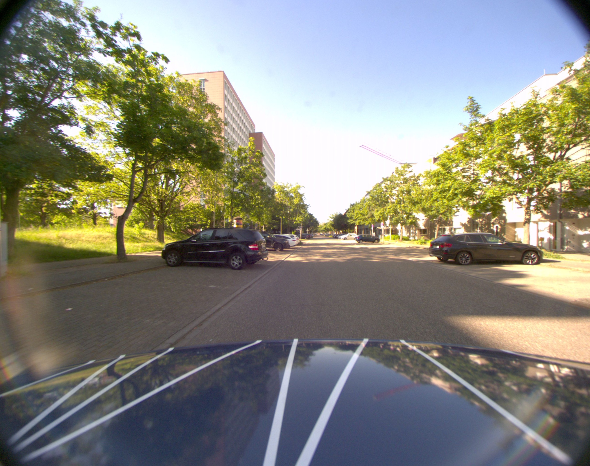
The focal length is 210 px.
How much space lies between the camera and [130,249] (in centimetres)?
1454

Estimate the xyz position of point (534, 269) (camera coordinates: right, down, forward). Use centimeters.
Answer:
(1052, 150, 916)

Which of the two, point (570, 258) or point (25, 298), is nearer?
point (25, 298)

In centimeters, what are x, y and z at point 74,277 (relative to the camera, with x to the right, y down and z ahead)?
(-728, 139, 681)

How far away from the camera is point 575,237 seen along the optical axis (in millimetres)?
15139

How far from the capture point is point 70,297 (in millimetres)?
5056

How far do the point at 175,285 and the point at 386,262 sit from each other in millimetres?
10365

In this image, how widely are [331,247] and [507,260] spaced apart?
15.2 metres

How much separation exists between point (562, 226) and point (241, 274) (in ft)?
76.3

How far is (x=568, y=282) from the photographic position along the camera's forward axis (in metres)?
6.82

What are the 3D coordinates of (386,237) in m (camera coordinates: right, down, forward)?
(19.86, 0.46, 45.62)

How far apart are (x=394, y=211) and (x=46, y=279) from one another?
112 ft

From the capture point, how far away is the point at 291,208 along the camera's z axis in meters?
28.5

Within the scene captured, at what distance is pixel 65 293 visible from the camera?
5374 millimetres

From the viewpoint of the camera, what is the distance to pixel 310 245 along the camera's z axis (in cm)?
2828

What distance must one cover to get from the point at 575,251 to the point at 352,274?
63.3 ft

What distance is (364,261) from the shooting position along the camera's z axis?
40.7ft

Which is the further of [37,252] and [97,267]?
[37,252]

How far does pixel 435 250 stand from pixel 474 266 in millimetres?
1779

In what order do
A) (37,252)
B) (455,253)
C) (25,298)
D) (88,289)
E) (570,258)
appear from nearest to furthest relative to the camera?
(25,298), (88,289), (455,253), (37,252), (570,258)

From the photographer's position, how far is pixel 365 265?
1062 centimetres

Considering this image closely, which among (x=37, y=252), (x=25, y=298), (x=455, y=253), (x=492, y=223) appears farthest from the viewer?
(x=492, y=223)

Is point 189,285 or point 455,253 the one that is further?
point 455,253
